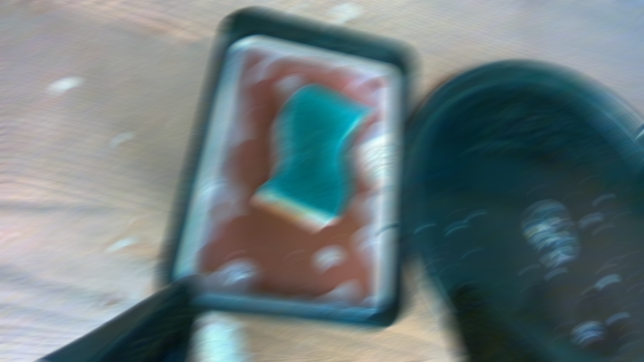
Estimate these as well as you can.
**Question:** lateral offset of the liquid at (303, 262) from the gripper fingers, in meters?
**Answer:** 0.018 m left

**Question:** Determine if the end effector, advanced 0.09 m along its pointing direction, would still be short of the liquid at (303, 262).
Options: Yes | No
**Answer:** Yes

